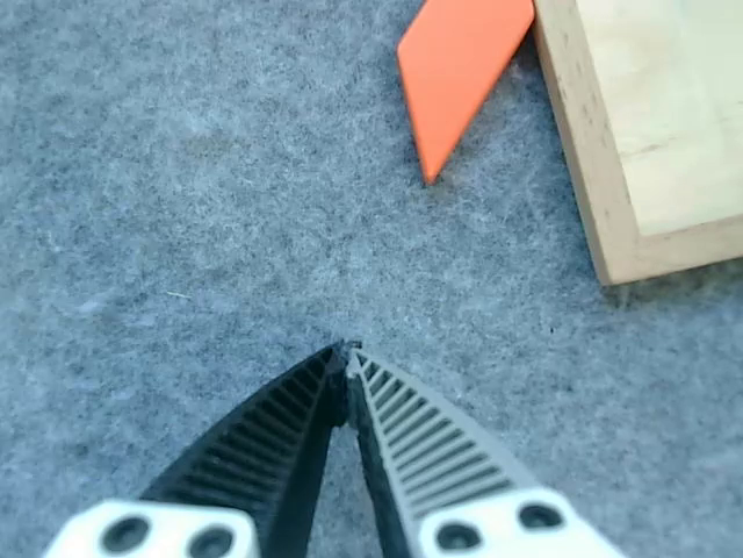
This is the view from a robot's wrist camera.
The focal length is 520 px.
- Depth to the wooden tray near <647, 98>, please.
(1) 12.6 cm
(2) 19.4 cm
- (1) 12.6 cm
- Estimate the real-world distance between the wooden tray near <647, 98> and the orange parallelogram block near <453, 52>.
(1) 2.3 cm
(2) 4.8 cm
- (2) 4.8 cm
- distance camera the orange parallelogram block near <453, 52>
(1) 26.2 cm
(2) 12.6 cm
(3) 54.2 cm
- (2) 12.6 cm
